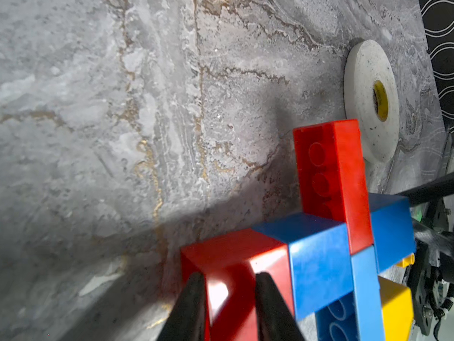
If I want the fingers aimed exactly at the red brick near (234, 323), how do I shift them without going forward, in mm? 0 millimeters right and 7 millimeters down
